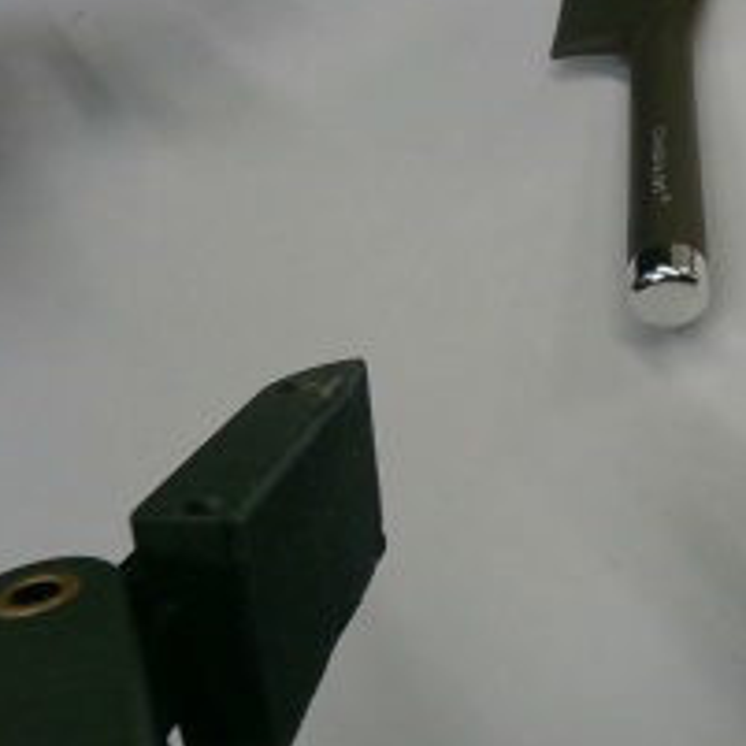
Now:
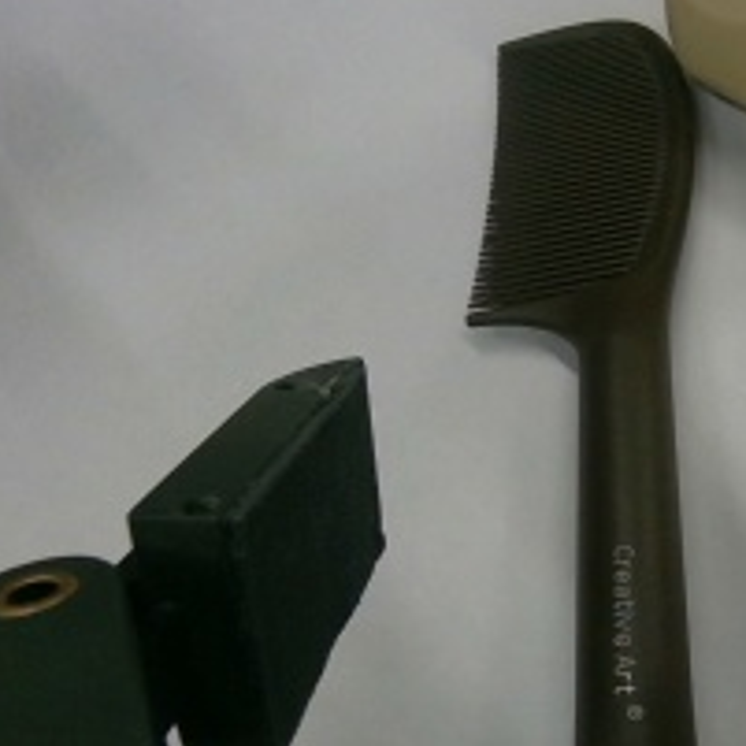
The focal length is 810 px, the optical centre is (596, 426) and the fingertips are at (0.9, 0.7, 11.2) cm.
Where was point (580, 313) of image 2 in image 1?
[629, 27]
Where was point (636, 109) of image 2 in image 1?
out of view
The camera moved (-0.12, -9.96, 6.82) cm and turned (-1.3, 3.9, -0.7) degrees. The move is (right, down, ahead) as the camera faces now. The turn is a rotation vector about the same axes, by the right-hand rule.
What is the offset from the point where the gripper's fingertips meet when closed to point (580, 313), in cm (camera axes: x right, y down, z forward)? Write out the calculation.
Same point in image 1: (629, 27)
Lens distortion: small
Corrected for the turn = (629, 27) rotated by (1.3, -3.9, 0.7) degrees = (579, 4)
Disparity in y = 4 − 313 = -309 px
Pixels from centre = 4 − 426 = -422 px
Depth = (focal length × move down − pixels from centre × move ahead) / disparity = (810 × (-9.96) − (-422) × 6.82) / (-309) = (-8067.6 − (-2878.04)) / (-309) = -5189.56 / (-309) = 16.8 cm
Right of the camera = (x − centre x) × depth / focal length = (580 − 596) × 16.8 / 810 = -0.3 cm
Down from the camera = (y − centre y) × depth / focal length = (313 − 426) × 16.8 / 810 = -2.3 cm
Offset = (right, down, depth) − fingertips = (-0.3, -2.3, 16.8) − (0.9, 0.7, 11.2) = (-1.2, -3.0, 5.6) cm
If I closed now, would that point be between the fingertips? no
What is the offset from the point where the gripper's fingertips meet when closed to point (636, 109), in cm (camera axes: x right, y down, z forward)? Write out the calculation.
Same point in image 1: out of view, so can't triangulate
Depth ≈ 20.4 cm
Right of the camera = (x − centre x) × depth / focal length = (636 − 596) × 20.4 / 810 = 1.0 cm
Down from the camera = (y − centre y) × depth / focal length = (109 − 426) × 20.4 / 810 = -8.0 cm
Offset = (right, down, depth) − fingertips = (1.0, -8.0, 20.4) − (0.9, 0.7, 11.2) = (0.1, -8.7, 9.2) cm
If I closed now, would that point be between the fingertips? no
